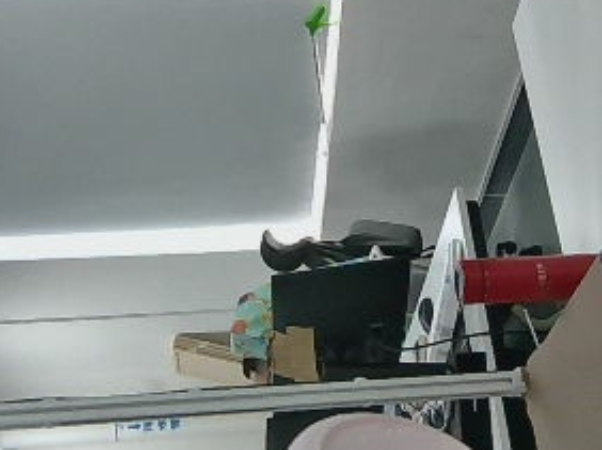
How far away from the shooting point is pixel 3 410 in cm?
143.4

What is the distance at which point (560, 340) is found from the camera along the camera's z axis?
131.1 centimetres

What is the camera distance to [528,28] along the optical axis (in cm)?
170.9

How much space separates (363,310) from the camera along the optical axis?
2276 millimetres
